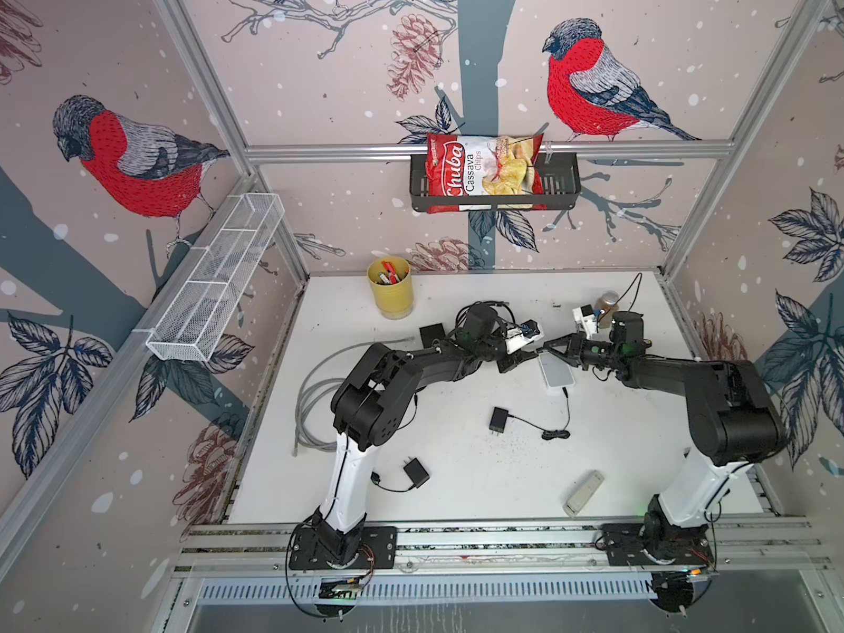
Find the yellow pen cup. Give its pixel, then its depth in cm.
(392, 285), 100.3 cm
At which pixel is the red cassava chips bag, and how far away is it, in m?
(456, 164), 0.888 m
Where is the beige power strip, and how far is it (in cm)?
(590, 484), 79.0 cm
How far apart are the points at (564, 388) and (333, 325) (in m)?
0.662
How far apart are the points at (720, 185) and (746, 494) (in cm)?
74.2
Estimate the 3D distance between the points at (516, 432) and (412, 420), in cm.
24.8
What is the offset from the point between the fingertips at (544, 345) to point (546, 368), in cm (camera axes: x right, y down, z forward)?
1.5, 6.4, 4.6
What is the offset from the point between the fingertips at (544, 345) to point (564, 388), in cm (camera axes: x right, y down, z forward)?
5.5, 10.9, 2.3
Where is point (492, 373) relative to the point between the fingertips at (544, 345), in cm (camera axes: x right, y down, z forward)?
-13.1, 5.9, -5.0
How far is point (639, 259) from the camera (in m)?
1.248
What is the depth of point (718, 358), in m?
1.036
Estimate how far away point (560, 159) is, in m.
0.932
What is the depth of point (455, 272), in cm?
126.9
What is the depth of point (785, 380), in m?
0.819
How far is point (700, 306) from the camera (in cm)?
112.1
